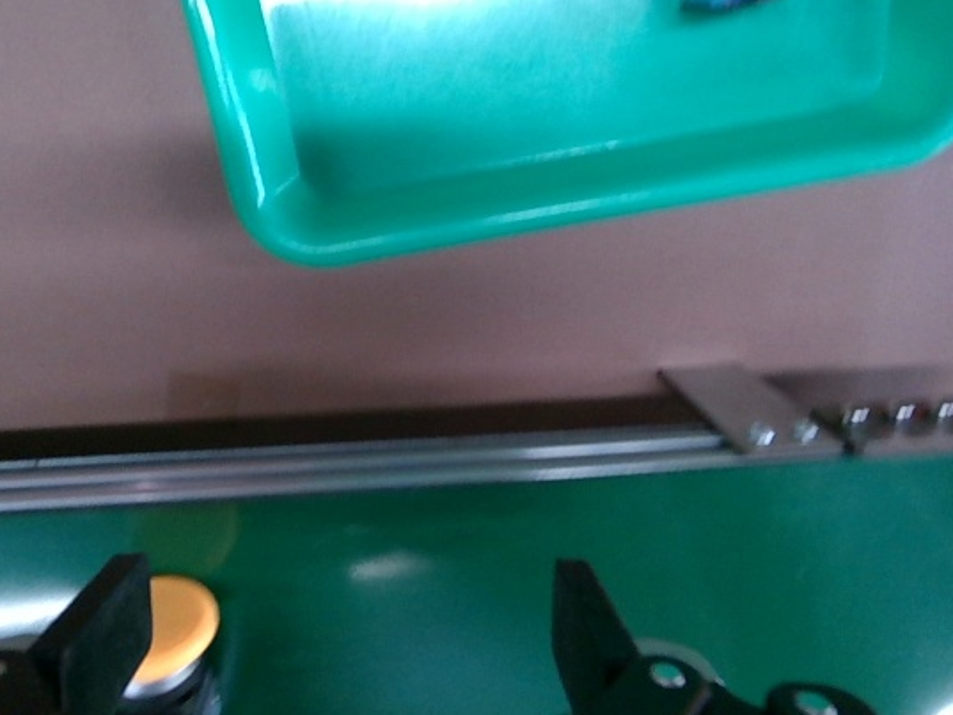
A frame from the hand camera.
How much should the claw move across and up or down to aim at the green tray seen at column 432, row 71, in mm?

22 right; 139 up

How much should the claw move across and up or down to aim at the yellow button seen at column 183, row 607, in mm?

61 left; 39 down

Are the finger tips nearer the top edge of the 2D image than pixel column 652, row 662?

yes

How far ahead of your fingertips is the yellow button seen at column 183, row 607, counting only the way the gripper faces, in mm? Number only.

57

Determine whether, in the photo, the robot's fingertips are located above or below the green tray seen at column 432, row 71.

below

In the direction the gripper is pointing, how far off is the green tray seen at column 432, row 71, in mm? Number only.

91

